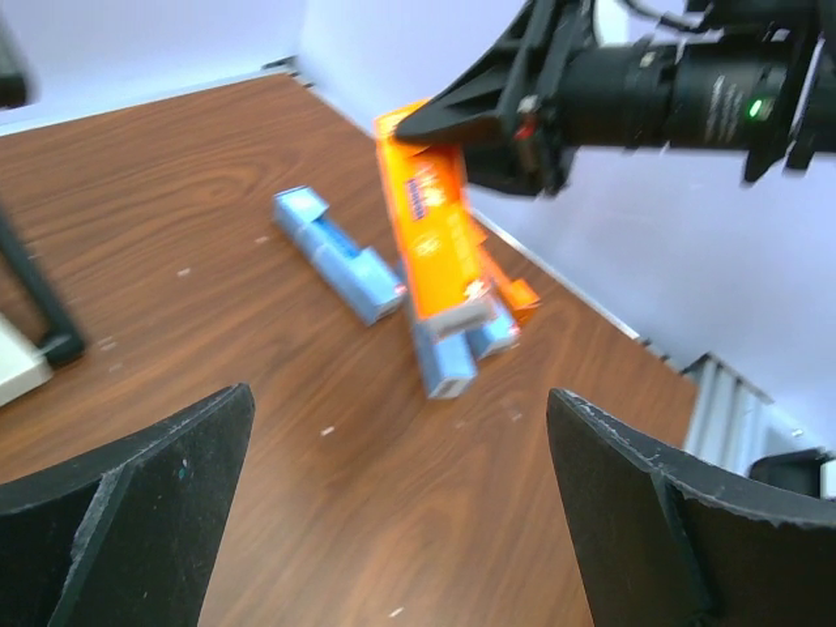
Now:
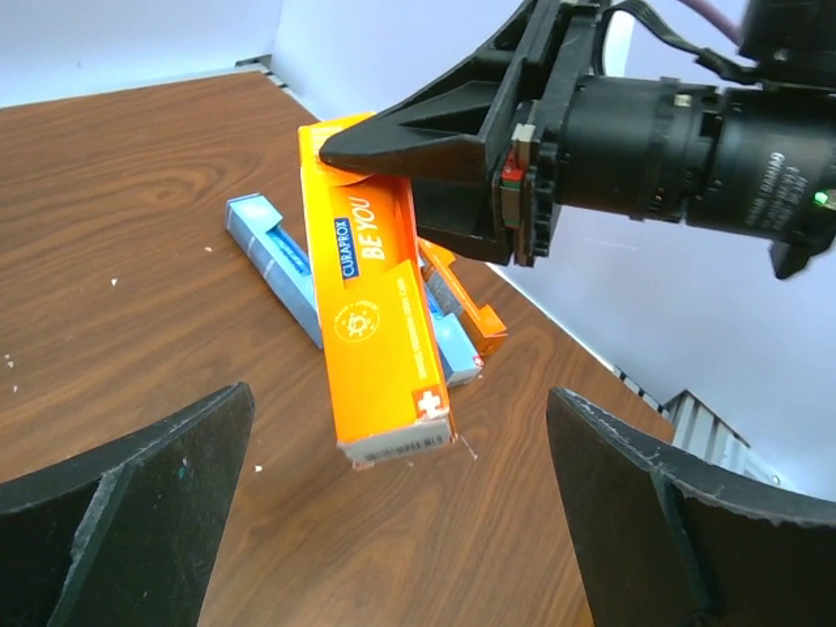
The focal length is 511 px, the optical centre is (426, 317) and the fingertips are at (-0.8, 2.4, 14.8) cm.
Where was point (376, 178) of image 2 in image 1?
[435, 147]
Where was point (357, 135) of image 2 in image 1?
[418, 117]
